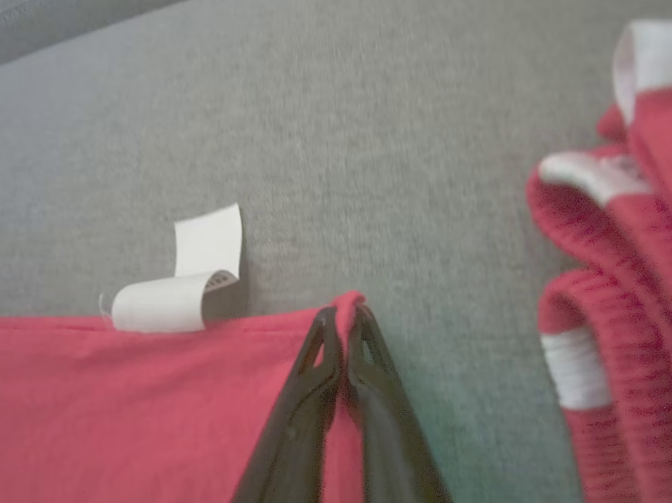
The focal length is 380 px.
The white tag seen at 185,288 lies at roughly 11.1 centimeters from the camera.
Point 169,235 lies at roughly 13.9 centimeters from the camera.
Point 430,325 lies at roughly 10.5 centimeters from the camera.
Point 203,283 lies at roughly 11.1 centimeters from the camera.
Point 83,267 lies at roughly 14.3 centimeters from the camera.
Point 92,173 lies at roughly 16.6 centimeters from the camera.
